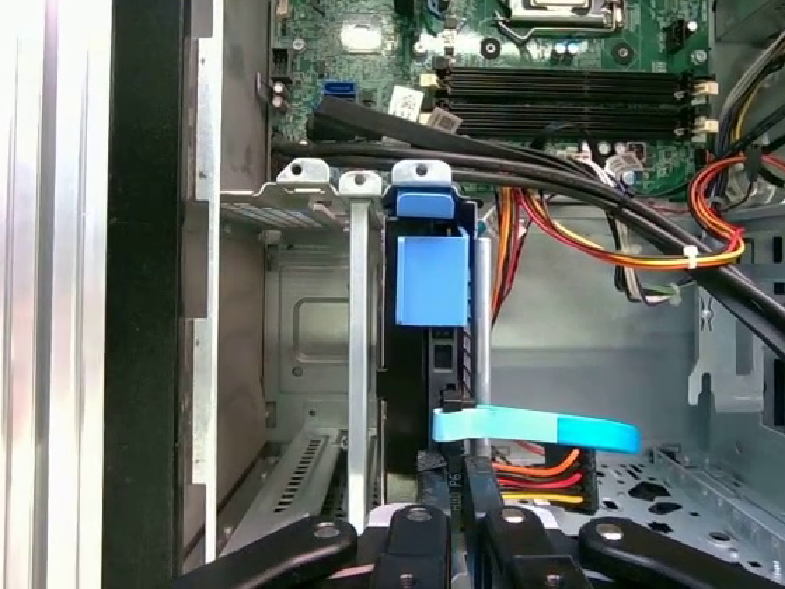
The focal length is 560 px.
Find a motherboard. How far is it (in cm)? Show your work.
Position in the image: (554, 31)
Edges: (272, 54), (708, 54)
Size in pixels = 708 - 272 = 436 px
Actual size ≈ 24.3 cm
Depth = focal length * actual size / size in pixels = 560 * 24.3 / 436 = 31.2 cm
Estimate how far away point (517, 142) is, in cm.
30.6
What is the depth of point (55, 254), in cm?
31.2
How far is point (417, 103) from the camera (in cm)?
23.6
